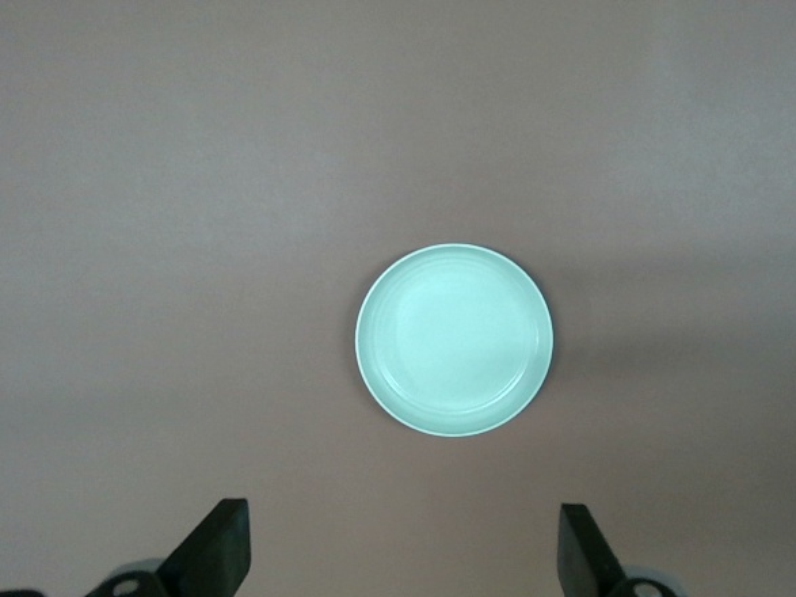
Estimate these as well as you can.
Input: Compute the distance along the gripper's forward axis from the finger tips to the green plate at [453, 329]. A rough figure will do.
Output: 39 centimeters.
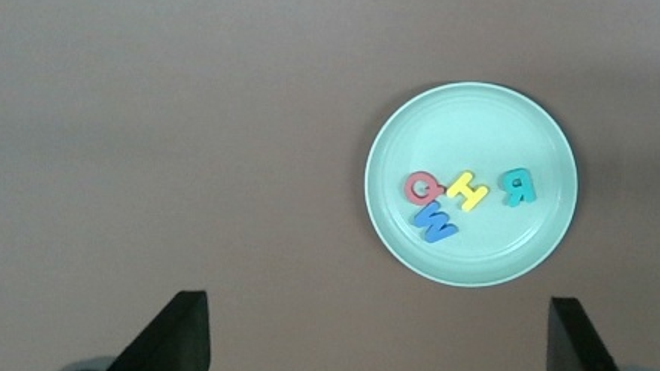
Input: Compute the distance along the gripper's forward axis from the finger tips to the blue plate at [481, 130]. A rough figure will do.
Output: 39 centimeters.
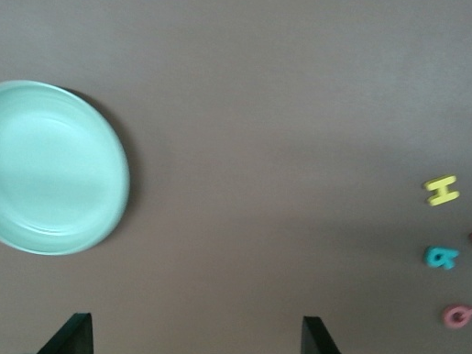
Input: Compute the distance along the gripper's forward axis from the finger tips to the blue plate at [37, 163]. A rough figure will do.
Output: 26 centimeters.
